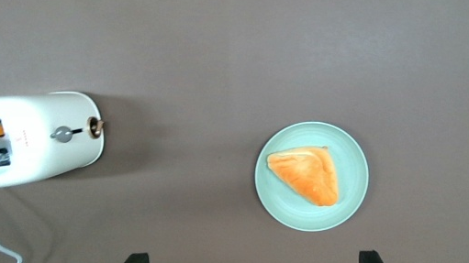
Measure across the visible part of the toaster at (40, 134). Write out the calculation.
Physical span ≈ 12.5 cm
Opposite edges: (37, 95), (45, 179)
Apparent span = sqrt((45 - 37)^2 + (179 - 95)^2) = 84 px
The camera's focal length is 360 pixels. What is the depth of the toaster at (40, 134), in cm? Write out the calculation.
Depth = focal length * physical span / apparent span = 360 * 12.5 / 84 = 53.6 cm
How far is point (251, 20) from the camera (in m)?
0.622
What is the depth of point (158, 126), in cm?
64.7
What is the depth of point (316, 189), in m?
0.616
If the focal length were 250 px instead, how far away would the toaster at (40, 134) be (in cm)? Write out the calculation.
Depth = focal length * physical span / apparent span = 250 * 12.5 / 84 = 37.2 cm
